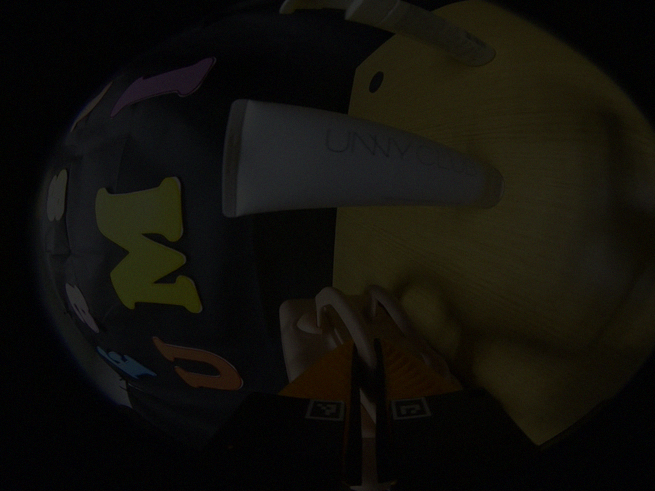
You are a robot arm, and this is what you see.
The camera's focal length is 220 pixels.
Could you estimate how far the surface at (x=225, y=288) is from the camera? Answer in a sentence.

From the lens, the surface at (x=225, y=288) is about 0.465 meters away.

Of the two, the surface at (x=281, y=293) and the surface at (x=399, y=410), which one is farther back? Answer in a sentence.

Looking at the surface at (x=281, y=293) and the surface at (x=399, y=410), the one further back is the surface at (x=281, y=293).

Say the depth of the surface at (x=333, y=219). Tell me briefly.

The depth of the surface at (x=333, y=219) is 0.462 meters.

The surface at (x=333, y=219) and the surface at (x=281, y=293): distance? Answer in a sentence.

As the crow flies, the surface at (x=333, y=219) to the surface at (x=281, y=293) is 0.229 meters.

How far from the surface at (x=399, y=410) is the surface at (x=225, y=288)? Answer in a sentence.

A straight line from the surface at (x=225, y=288) to the surface at (x=399, y=410) would be 0.492 meters long.

